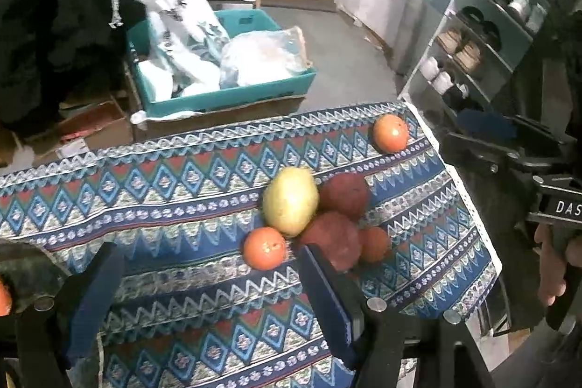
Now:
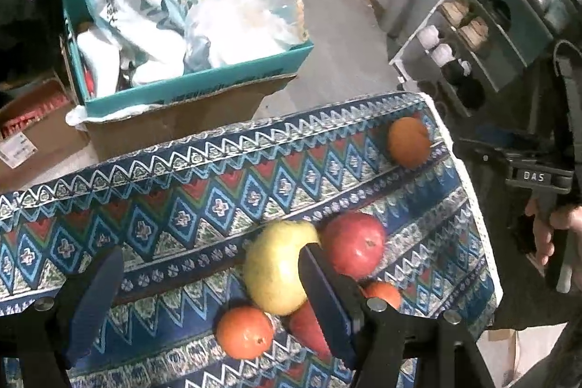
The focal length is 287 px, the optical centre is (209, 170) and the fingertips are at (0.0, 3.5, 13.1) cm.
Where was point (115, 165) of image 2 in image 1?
[175, 136]
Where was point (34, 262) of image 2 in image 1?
[112, 190]
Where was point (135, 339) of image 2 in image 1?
[181, 250]
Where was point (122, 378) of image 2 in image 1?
[168, 278]
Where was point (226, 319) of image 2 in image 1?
[250, 238]
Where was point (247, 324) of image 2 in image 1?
[266, 237]
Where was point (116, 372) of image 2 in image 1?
[164, 273]
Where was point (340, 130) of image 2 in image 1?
[333, 124]
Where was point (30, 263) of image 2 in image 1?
[109, 190]
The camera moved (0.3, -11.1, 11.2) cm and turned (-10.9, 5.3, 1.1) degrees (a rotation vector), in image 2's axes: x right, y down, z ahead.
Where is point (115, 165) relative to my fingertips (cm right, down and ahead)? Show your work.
Same point in image 1: (175, 136)
Lens distortion: small
Corrected for the turn = (175, 136) rotated by (10.9, -5.3, -1.1) degrees = (144, 79)
Disparity in y = 79 - 165 = -86 px
Pixels from centre = 79 - 170 = -91 px
Depth = (focal length * move down - pixels from centre * move ahead) / disparity = (287 * (-11.1) - (-91) * 11.2) / (-86) = (-3185.7 - (-1019.2)) / (-86) = -2166.5 / (-86) = 25.2 cm
Right of the camera ≈ -8.6 cm
Down from the camera ≈ -0.4 cm
Offset = (right, down, depth) - fingertips = (-8.6, -0.4, 25.2) - (0.0, 3.5, 13.1) = (-8.6, -3.9, 12.1) cm
Between the fingers? no
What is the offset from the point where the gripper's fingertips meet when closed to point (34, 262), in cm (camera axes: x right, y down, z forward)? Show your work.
Same point in image 1: (112, 190)
Lens distortion: too large to triangulate
Estimated depth ≈ 19.8 cm
Right of the camera ≈ -14.5 cm
Down from the camera ≈ 7.7 cm
Offset = (right, down, depth) - fingertips = (-14.5, 7.7, 19.8) - (0.0, 3.5, 13.1) = (-14.5, 4.2, 6.7) cm
Between the fingers? no
